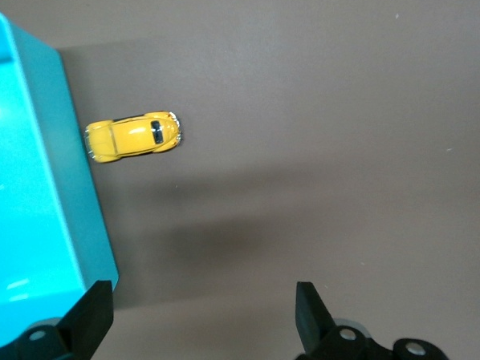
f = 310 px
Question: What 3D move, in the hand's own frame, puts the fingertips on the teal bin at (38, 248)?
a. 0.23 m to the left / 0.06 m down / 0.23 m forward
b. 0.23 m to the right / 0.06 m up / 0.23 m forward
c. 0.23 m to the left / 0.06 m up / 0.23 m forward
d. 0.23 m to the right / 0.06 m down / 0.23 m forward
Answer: a. 0.23 m to the left / 0.06 m down / 0.23 m forward

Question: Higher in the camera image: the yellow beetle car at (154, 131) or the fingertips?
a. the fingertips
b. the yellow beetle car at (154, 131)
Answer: b. the yellow beetle car at (154, 131)

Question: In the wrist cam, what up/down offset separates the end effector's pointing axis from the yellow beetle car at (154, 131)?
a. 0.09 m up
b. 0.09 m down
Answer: a. 0.09 m up

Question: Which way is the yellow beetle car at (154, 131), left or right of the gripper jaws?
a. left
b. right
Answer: a. left

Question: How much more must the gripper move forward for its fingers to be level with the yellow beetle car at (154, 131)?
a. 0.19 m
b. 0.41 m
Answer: a. 0.19 m

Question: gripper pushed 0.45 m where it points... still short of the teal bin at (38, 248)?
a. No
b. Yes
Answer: a. No

